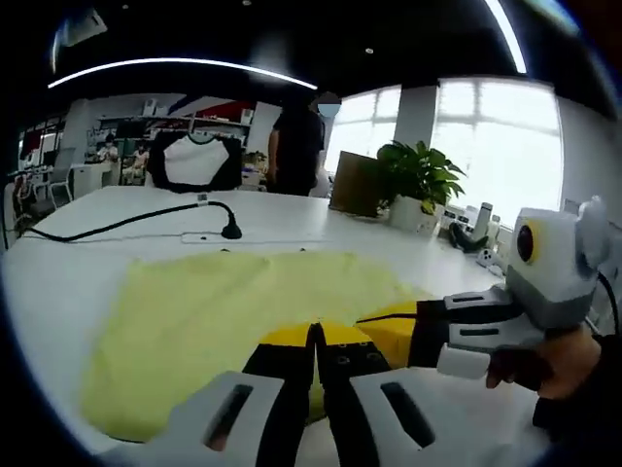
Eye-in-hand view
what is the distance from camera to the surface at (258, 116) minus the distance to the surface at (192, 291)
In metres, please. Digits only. 4.10
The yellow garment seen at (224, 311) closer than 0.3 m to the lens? yes
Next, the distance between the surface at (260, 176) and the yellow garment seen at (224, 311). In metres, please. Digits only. 2.74
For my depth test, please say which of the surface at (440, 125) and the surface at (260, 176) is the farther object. surface at (260, 176)
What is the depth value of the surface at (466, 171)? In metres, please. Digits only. 1.79
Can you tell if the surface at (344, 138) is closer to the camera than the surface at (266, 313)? no
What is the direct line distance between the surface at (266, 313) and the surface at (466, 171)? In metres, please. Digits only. 2.49
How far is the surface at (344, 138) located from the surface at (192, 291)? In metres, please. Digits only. 4.04
